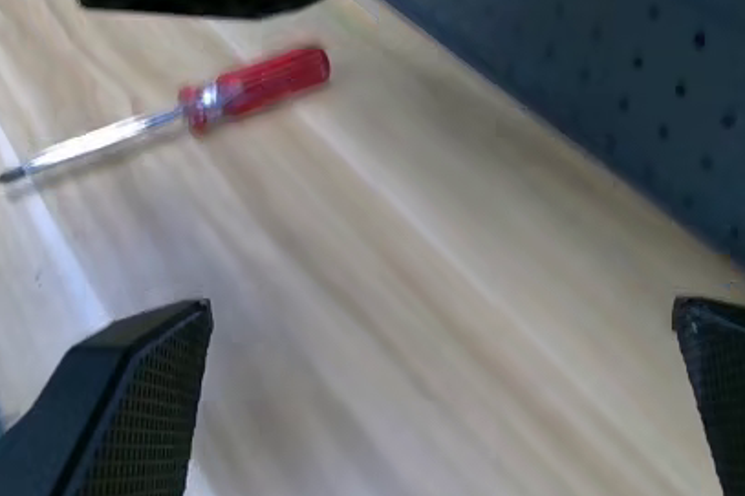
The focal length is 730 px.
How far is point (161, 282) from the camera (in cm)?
31.5
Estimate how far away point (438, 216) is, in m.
0.338
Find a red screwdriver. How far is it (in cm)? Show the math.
Pixel: (246, 90)
Edges: (2, 184), (326, 59)
Apparent size = √((326 - 2)² + (184 - 59)²) = 347 px
Real size ≈ 17.8 cm
Distance from the camera = focal length × real size / apparent size = 730 × 17.8 / 347 = 37.4 cm
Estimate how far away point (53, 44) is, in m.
0.435
